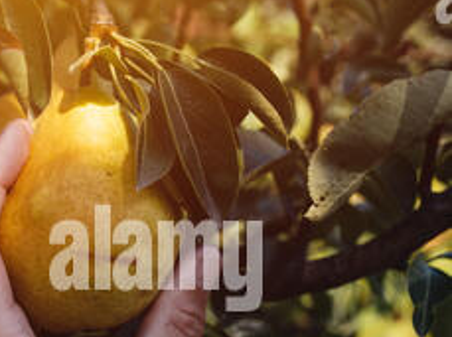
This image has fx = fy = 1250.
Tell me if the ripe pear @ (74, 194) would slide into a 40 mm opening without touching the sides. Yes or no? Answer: No.
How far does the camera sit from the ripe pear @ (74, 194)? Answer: 48 cm.
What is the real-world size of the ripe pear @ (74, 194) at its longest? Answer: 9 cm.
